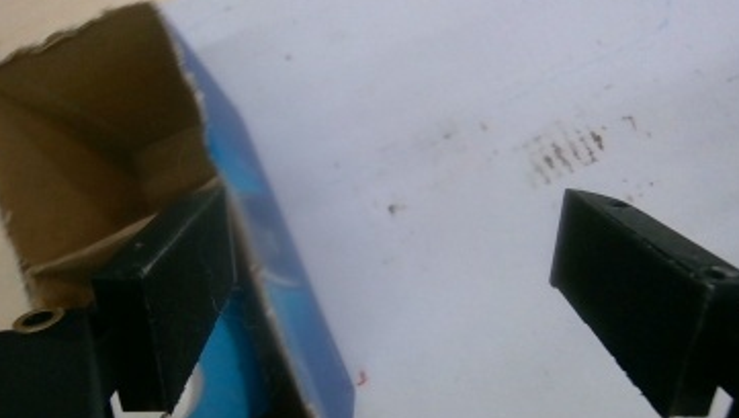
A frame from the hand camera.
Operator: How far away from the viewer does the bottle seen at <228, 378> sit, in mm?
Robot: It's about 193 millimetres away.
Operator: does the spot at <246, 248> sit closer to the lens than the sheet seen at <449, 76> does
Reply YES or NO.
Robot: YES
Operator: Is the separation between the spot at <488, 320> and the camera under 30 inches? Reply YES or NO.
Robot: YES
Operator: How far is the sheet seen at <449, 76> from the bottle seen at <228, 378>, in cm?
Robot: It comes to 29.0 centimetres.
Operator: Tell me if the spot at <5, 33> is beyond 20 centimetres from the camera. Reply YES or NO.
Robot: YES
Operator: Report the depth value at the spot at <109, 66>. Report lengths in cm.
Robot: Close to 23.7 centimetres.
